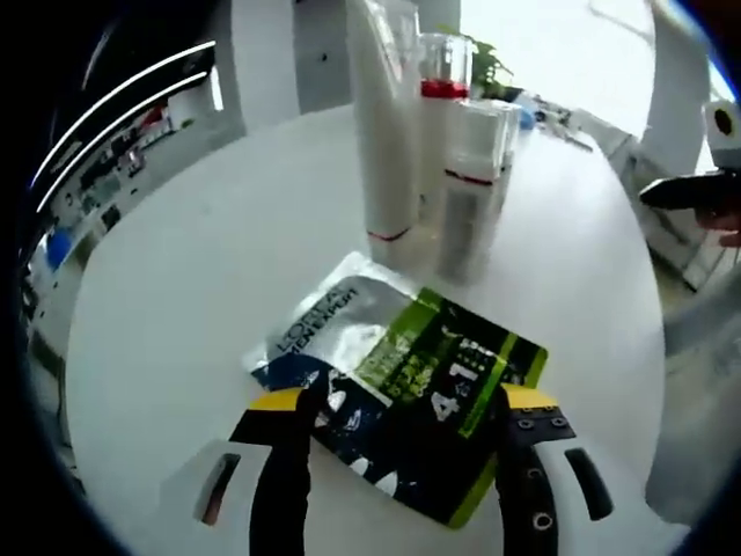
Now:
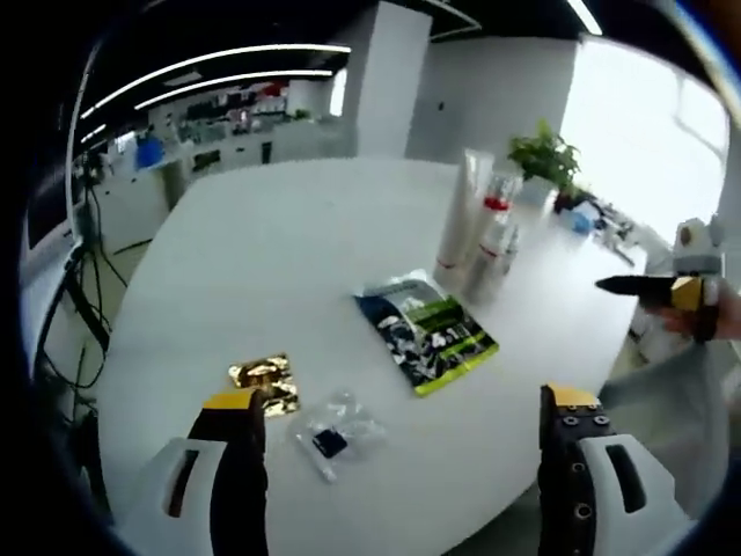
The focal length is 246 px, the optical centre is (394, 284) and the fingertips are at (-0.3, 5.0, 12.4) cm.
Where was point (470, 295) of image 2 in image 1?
[457, 272]
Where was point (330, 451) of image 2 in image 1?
out of view
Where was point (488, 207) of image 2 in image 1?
[433, 99]
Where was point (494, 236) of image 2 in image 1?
[477, 146]
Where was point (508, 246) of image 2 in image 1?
[502, 159]
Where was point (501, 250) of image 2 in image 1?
[496, 171]
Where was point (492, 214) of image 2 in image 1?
[448, 108]
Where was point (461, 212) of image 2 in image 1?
[387, 125]
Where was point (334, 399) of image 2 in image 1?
out of view
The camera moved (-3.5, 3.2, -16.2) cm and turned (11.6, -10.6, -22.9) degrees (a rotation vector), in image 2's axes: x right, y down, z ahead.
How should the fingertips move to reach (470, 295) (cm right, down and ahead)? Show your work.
In image 1: (457, 272)
Lens distortion: small
Without the rotation = (457, 272) rotated by (-11.6, 10.6, 22.9) degrees = (499, 359)
Disparity in y = 359 - 295 = 64 px
Pixels from centre = 359 - 284 = 75 px
Depth = (focal length * move down - pixels from centre * move ahead) / disparity = (246 * 3.2 - 75 * (-16.2)) / 64 = (787.2 - (-1215)) / 64 = 2002.2 / 64 = 31.3 cm
Right of the camera: about 10.1 cm
Down from the camera: about 1.5 cm
From the fingertips = (right, down, depth) - fingertips = (10.1, 1.5, 31.3) - (-0.3, 5.0, 12.4) = (10.4, -3.5, 18.9) cm
Is that point where the fingertips would close? no
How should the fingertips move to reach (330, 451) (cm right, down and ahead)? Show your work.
In image 1: out of view, so can't triangulate
Depth: about 15.6 cm
Right of the camera: about -5.0 cm
Down from the camera: about 13.0 cm
From the fingertips = (right, down, depth) - fingertips = (-5.0, 13.0, 15.6) - (-0.3, 5.0, 12.4) = (-4.7, 8.0, 3.2) cm
Is that point where the fingertips would close? no
